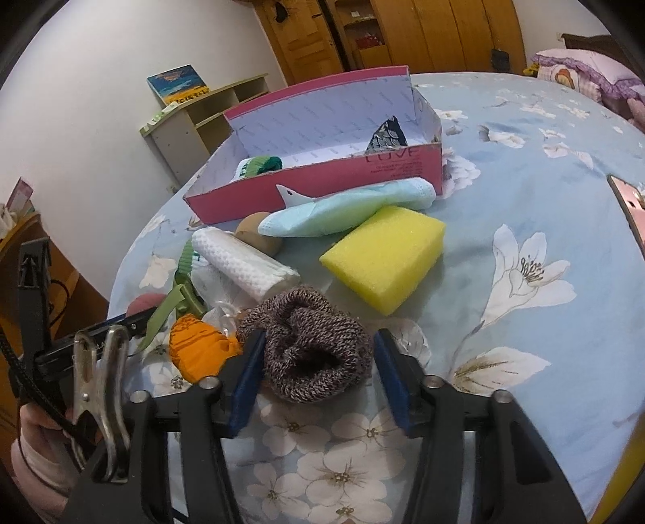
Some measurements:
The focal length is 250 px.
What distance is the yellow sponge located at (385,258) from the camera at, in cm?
Approx. 13.4 centimeters.
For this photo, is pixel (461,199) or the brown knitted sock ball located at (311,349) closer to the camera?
The brown knitted sock ball located at (311,349).
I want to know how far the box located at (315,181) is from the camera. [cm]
Approx. 20.0 centimeters.
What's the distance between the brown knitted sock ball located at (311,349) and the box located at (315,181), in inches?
Approx. 5.8 inches.
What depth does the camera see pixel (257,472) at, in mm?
Approx. 100 millimeters.
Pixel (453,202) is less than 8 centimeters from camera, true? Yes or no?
No.
